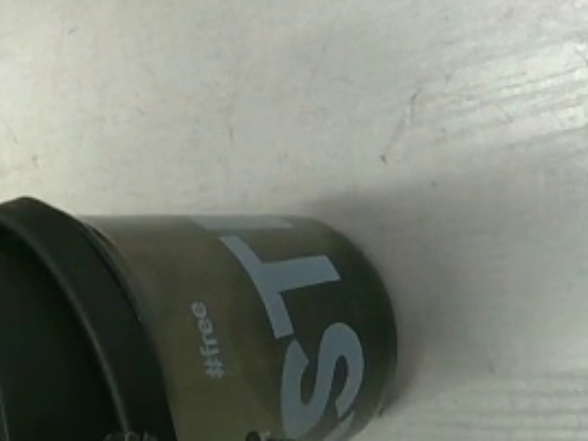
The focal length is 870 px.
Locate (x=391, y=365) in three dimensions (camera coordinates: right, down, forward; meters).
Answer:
(0.025, 0.038, 0.227)

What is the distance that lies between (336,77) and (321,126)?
0.045ft

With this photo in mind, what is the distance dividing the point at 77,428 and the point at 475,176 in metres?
0.112

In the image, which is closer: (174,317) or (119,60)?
(174,317)

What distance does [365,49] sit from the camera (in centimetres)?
23.0

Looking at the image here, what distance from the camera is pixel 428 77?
0.218m

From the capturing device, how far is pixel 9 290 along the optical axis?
0.159 metres

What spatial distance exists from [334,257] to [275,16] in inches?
2.92

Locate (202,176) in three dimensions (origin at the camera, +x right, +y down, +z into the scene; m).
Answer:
(-0.030, -0.014, 0.279)

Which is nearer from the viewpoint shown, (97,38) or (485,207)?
(485,207)

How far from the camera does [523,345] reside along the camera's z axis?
0.680 ft

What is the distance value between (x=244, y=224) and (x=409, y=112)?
0.167 ft

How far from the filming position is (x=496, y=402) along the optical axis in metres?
0.213

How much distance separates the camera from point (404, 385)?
9.15 inches

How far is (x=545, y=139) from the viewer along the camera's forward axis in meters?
0.199

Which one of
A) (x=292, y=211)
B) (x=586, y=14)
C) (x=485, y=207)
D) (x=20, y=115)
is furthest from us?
(x=20, y=115)

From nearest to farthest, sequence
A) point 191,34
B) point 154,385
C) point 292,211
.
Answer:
point 154,385 → point 292,211 → point 191,34

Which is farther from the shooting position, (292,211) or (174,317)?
(292,211)

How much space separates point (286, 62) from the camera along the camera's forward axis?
24.9cm

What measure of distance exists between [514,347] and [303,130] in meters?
0.083

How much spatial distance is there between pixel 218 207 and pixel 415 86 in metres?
0.082

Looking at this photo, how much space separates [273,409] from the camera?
0.587 feet

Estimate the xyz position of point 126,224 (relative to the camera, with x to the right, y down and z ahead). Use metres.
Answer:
(-0.036, 0.001, 0.184)
